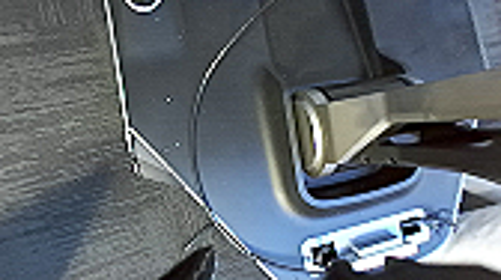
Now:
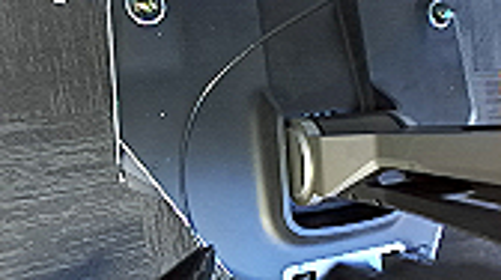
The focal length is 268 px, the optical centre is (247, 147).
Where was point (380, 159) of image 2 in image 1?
[391, 115]
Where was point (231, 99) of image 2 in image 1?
[235, 78]
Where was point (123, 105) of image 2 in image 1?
[129, 93]
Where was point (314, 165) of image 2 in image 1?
[324, 133]
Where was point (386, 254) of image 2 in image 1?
[404, 221]
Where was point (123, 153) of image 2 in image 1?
[135, 141]
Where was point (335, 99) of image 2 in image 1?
[341, 70]
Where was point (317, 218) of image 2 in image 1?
[332, 190]
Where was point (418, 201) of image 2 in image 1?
[434, 154]
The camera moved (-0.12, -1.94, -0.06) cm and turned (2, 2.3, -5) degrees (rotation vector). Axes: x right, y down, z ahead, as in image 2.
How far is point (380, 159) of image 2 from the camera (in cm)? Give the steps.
Same point in image 1: (391, 115)
Lens distortion: small
Corrected for the turn = (391, 115) rotated by (-2, -2.3, 5) degrees = (379, 137)
Shift in y = 137 - 159 = -22 px
Pixels from centre = 137 - 147 = -10 px
Depth = (focal length * move down - pixels from centre * move ahead) / shift = (268 * (-1.94) - (-10) * (-0.06)) / (-22) = (-519.92 - 0.6) / (-22) = -520.52 / (-22) = 23.7 cm
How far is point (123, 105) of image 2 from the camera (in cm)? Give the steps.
Same point in image 1: (129, 93)
Lens distortion: small
Corrected for the turn = (129, 93) rotated by (-2, -2.3, 5) degrees = (122, 91)
Shift in y = 91 - 105 = -14 px
Pixels from centre = 91 - 147 = -56 px
Depth = (focal length * move down - pixels from centre * move ahead) / shift = (268 * (-1.94) - (-56) * (-0.06)) / (-14) = (-519.92 - 3.36) / (-14) = -523.28 / (-14) = 37.4 cm
